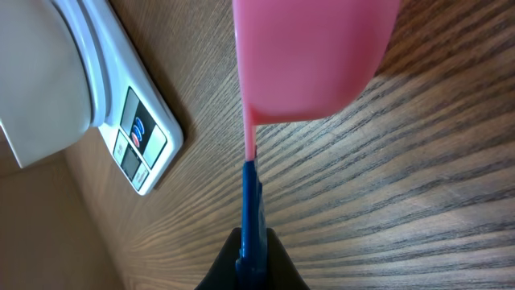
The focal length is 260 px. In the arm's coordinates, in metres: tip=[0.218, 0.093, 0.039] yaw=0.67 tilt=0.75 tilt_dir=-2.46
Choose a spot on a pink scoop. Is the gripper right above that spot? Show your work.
Pink scoop: pixel (311, 43)
Spot straight below the gripper: (327, 182)
Error right in the image ≈ 0.009 m (measured parallel to the ground, though from here the point appears left of the landing spot)
Error up in the image ≈ 0.067 m
Image right, in the arm's axes = (cos(yaw), sin(yaw)) = (cos(0.67), sin(0.67)) = (0.784, 0.621)
Image up, in the arm's axes = (-sin(yaw), cos(yaw)) = (-0.621, 0.784)
Move = error right × image right + error up × image up = 0.009 × (0.784, 0.621) + 0.067 × (-0.621, 0.784) = (-0.035, 0.058) m
New position = tip + move = (0.218, 0.093) + (-0.035, 0.058) = (0.183, 0.151) m
Distance to move = √((-0.035)² + 0.058²) = 0.068 m
Lined up (within 0.02 m)? 0.068 ≥ 0.02, so no
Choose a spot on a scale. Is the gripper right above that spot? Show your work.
Scale: pixel (134, 121)
Spot straight below the gripper: (327, 182)
Error right in the image ≈ -0.176 m
Error up in the image ≈ -0.007 m (measured parallel to the ground, though from here the point appears above the landing spot)
Image right, in the arm's axes = (cos(yaw), sin(yaw)) = (cos(0.67), sin(0.67)) = (0.784, 0.621)
Image up, in the arm's axes = (-sin(yaw), cos(yaw)) = (-0.621, 0.784)
Move = error right × image right + error up × image up = -0.176 × (0.784, 0.621) + (-0.007) × (-0.621, 0.784) = (-0.134, -0.115) m
New position = tip + move = (0.218, 0.093) + (-0.134, -0.115) = (0.084, -0.022) m
Distance to move = √((-0.134)² + (-0.115)²) = 0.177 m
Lined up (within 0.02 m)? 0.177 ≥ 0.02, so no
